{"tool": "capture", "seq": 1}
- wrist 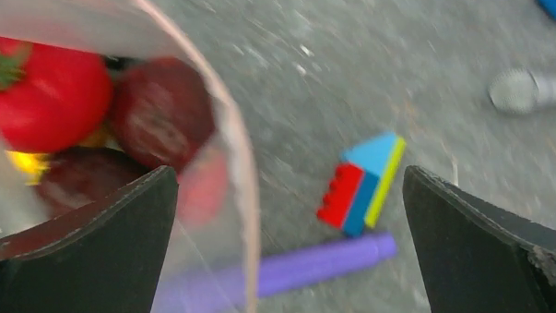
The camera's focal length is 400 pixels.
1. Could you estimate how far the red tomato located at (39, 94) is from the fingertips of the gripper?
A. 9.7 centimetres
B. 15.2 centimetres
B.
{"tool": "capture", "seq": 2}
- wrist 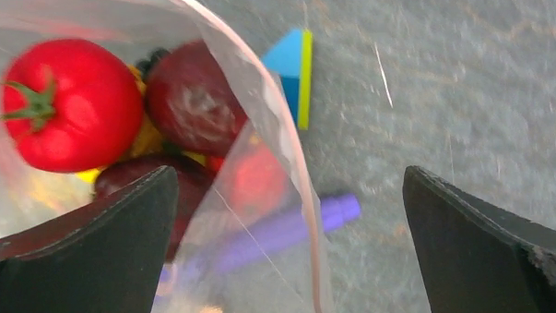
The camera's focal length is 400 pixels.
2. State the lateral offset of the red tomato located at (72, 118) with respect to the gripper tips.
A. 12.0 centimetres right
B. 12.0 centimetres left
B.
